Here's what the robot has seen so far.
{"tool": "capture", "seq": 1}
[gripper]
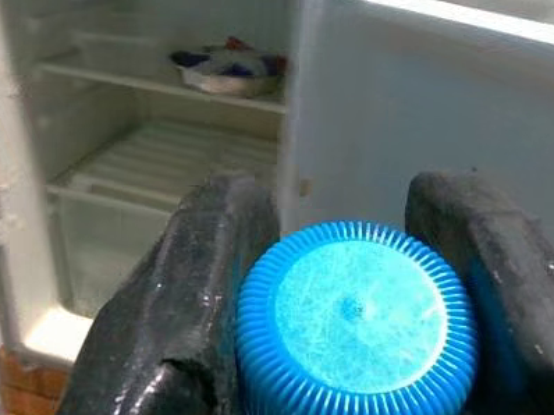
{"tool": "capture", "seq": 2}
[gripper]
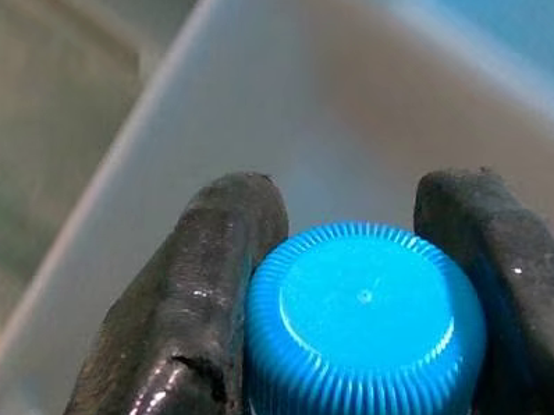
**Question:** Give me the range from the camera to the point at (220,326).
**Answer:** Seen from the camera, the point at (220,326) lies at a depth of 6.3 cm.

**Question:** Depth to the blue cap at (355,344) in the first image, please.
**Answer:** The depth of the blue cap at (355,344) in the first image is 6.8 cm.

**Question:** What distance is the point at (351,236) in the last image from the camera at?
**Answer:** The point at (351,236) in the last image is at a depth of 7.8 cm.

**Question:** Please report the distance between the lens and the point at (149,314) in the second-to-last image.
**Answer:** The point at (149,314) in the second-to-last image has a depth from the camera of 6.3 cm.

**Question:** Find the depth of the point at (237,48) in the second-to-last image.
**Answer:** Seen from the camera, the point at (237,48) in the second-to-last image lies at a depth of 77.2 cm.

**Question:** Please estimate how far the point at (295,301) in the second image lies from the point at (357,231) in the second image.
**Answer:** The point at (295,301) in the second image and the point at (357,231) in the second image are 1.4 cm apart.

